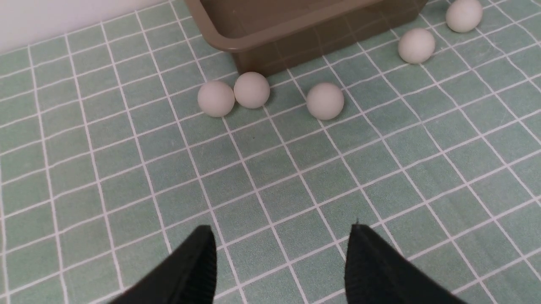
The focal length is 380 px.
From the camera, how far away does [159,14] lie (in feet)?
1.71

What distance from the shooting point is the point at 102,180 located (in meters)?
0.40

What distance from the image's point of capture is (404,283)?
0.08 metres

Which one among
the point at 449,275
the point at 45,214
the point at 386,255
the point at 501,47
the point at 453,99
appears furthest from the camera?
the point at 501,47

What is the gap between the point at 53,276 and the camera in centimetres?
34.7

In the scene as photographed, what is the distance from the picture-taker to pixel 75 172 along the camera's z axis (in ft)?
1.32

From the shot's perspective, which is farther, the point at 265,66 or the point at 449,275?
the point at 265,66

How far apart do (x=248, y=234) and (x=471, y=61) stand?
332 mm

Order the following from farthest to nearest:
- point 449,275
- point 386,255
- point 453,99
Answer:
point 453,99 → point 449,275 → point 386,255

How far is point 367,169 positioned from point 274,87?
0.15m

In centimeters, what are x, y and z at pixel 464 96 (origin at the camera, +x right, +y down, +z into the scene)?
(21.4, -6.8, 42.7)

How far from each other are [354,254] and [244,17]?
457mm

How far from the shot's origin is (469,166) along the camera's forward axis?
1.260ft

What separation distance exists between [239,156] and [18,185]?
0.754 feet

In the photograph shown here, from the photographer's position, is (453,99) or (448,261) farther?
(453,99)

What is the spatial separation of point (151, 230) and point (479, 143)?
1.119 ft

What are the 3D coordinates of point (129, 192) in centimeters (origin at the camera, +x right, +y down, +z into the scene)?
(-14.4, 3.6, 38.6)

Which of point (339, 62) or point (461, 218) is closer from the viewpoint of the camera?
point (461, 218)

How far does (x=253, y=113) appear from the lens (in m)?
0.43

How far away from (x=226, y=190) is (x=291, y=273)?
0.10 meters

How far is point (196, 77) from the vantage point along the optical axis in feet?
1.51

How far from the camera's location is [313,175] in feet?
1.27

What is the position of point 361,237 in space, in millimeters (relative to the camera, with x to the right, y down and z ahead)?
(24, 22, 103)
